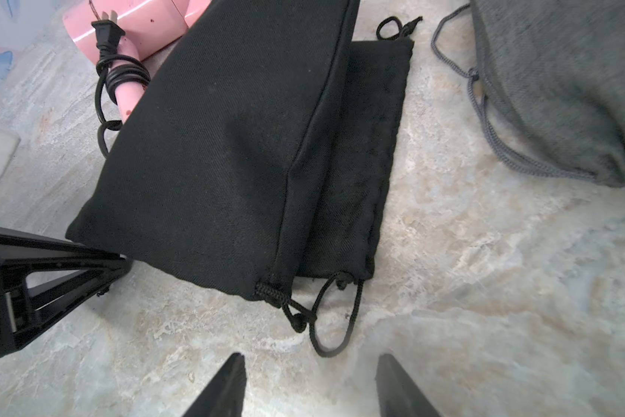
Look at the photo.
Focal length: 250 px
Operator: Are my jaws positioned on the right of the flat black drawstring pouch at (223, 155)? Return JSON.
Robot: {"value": true}
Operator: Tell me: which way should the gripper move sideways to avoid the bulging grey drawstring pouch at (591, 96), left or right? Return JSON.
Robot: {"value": "left"}
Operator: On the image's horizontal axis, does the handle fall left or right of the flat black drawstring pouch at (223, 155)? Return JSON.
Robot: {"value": "left"}
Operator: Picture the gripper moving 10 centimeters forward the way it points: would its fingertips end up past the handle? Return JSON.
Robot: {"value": false}
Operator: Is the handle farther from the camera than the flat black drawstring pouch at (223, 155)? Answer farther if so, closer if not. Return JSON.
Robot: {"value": "farther"}
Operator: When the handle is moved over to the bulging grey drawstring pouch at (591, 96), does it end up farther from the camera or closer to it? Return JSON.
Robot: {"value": "closer"}
